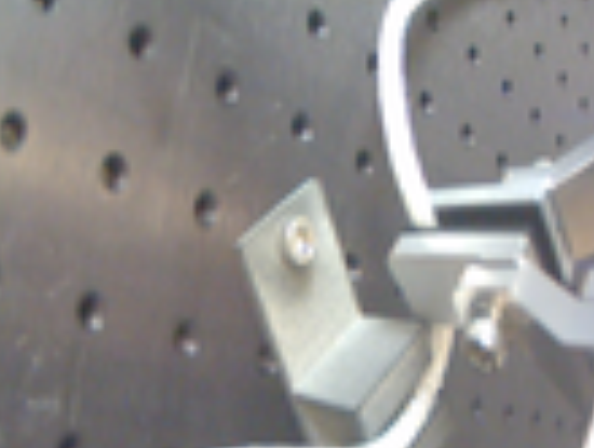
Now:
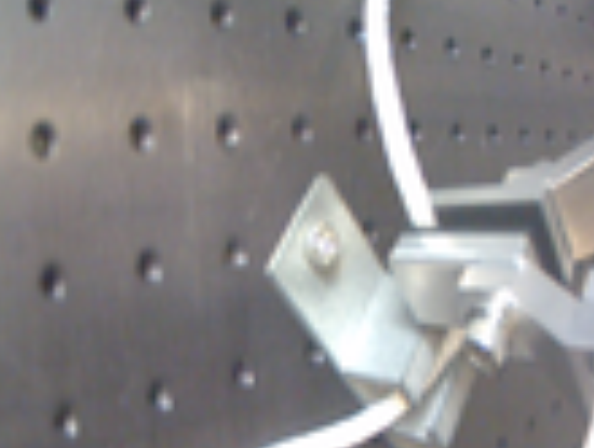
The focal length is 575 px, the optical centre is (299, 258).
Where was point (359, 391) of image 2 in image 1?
[307, 425]
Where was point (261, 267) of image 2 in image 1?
[233, 239]
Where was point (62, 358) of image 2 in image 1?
[0, 215]
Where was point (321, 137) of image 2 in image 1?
[321, 145]
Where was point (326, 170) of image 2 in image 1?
[319, 177]
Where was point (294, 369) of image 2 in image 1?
[242, 366]
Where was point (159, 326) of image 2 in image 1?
[109, 239]
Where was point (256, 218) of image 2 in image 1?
[237, 187]
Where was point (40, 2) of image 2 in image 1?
out of view
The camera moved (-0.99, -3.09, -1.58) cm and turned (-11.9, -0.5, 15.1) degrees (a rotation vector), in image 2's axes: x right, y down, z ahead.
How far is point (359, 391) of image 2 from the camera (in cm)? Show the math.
Match in image 1: (307, 425)
Lens distortion: too large to triangulate
Estimated depth: about 17.6 cm
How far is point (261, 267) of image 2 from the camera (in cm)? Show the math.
Match in image 1: (233, 239)
Lens distortion: small
With the camera's turn undone = (233, 239) rotated by (11.9, 0.5, -15.1) degrees = (218, 136)
Shift in y = 136 - 267 = -131 px
Pixels from centre = 136 - 258 = -122 px
Depth = (focal length * move down - pixels from centre * move ahead) / shift = (575 * (-3.09) - (-122) * (-1.58)) / (-131) = (-1776.75 - 192.76) / (-131) = -1969.51 / (-131) = 15.0 cm
